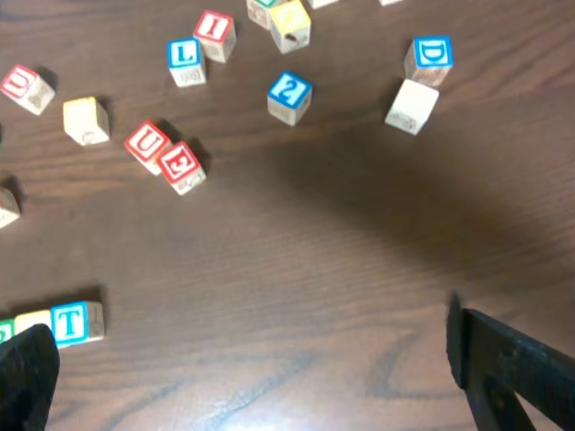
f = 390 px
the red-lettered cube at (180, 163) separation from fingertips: 25.4 centimeters
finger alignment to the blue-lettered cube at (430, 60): 15.7 centimeters right / 5.3 centimeters up
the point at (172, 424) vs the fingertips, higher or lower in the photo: lower
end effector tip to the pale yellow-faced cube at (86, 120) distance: 31.5 centimeters
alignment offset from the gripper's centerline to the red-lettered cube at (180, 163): 5.8 centimeters left / 2.7 centimeters down
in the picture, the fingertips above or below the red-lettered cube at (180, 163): below
